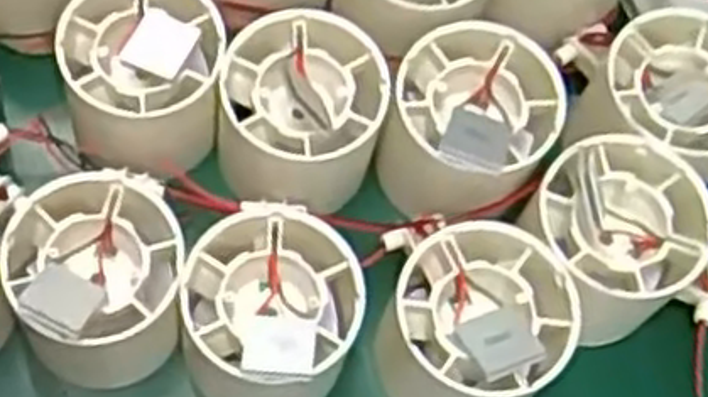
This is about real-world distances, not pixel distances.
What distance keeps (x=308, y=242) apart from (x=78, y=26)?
105 mm

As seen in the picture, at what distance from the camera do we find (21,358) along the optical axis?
1.258 feet

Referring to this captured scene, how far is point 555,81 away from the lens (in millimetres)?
391

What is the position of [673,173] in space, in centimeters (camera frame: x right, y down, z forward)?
(10.0, -0.8, 38.2)

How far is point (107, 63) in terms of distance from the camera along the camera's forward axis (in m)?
0.379

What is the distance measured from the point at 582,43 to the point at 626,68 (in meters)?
0.030

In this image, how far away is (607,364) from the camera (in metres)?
0.400

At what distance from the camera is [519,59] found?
393mm

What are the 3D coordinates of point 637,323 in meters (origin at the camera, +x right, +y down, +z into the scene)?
(0.094, 0.042, 0.407)

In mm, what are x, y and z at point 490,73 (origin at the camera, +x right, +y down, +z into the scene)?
(45, -41, 394)

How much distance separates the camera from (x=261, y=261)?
0.360 metres

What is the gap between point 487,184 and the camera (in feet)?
1.342

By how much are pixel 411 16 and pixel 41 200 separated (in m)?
0.136

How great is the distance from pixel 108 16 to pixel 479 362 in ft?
0.532

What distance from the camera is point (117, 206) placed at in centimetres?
35.7

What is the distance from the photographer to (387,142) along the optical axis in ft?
1.343
